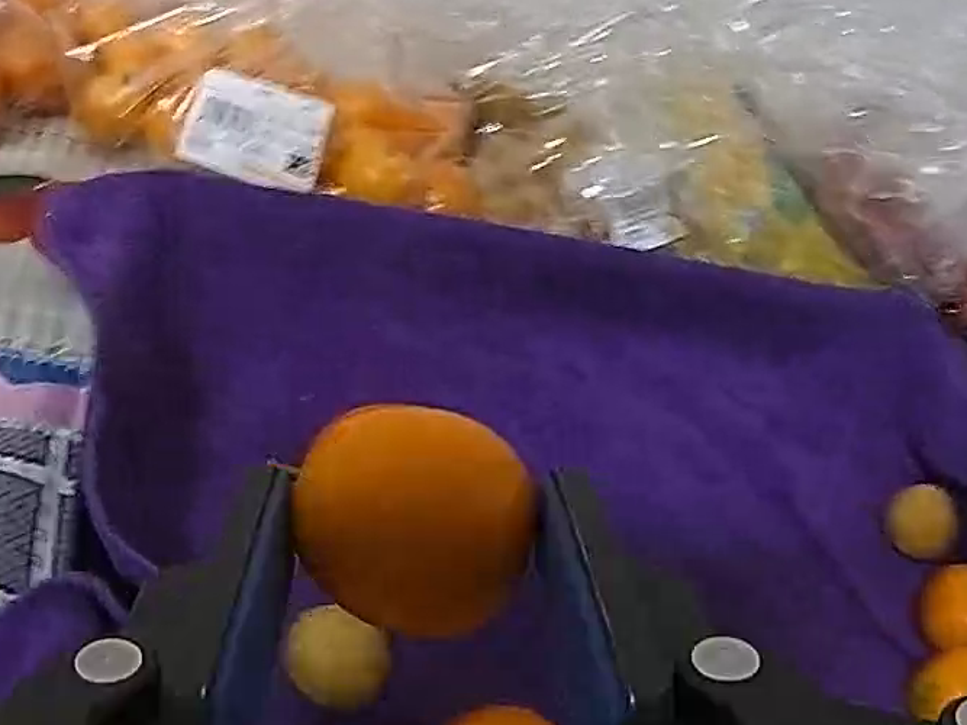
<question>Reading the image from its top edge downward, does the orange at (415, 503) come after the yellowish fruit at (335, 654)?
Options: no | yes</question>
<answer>no</answer>
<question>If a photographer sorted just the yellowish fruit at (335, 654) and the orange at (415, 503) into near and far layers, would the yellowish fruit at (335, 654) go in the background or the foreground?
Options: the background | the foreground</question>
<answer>the background</answer>
